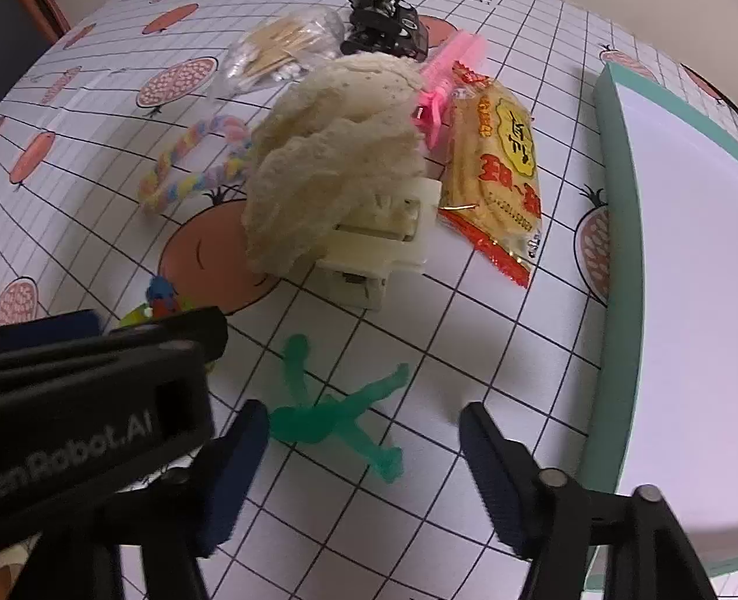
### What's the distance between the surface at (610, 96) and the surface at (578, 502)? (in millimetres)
219

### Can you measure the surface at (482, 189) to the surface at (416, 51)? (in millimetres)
112

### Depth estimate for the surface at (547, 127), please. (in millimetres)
177

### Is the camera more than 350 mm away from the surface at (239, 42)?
No

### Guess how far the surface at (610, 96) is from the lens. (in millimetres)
156

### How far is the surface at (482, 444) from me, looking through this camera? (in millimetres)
93

